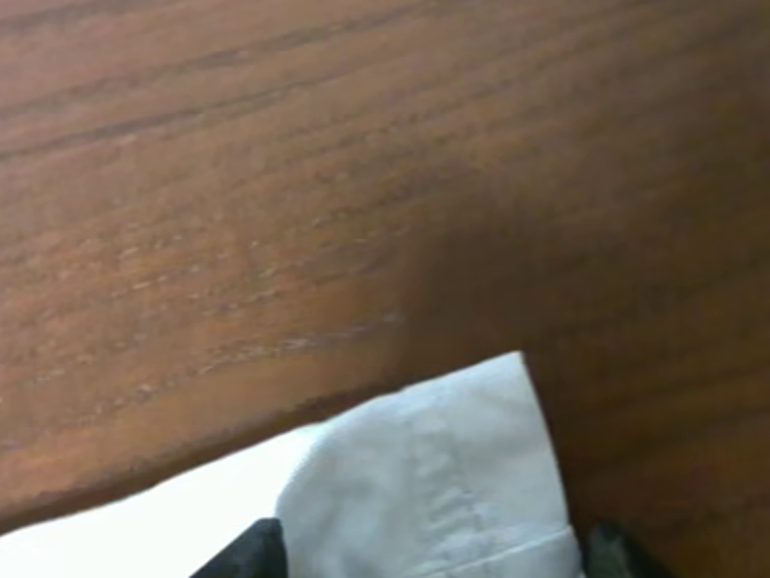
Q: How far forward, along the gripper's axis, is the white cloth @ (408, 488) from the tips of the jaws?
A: 0.3in
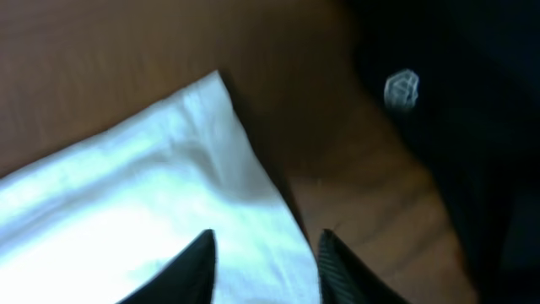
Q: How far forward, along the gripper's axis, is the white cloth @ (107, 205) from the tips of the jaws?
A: 2.4in
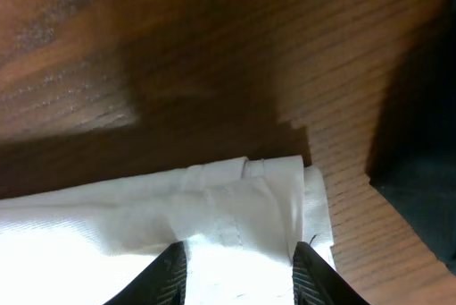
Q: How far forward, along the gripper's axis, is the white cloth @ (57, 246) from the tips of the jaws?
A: 0.3in
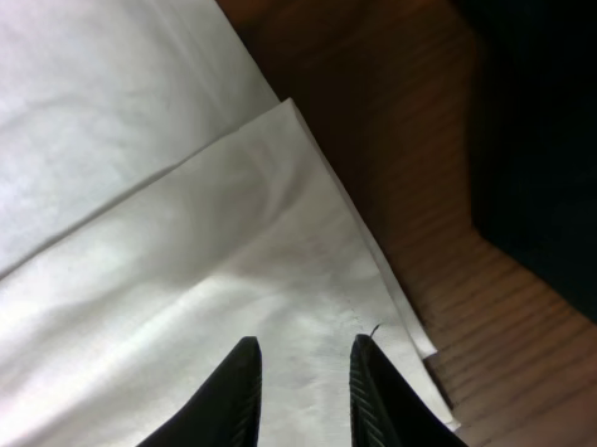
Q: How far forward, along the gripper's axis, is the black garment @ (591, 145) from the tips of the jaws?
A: 1.4in
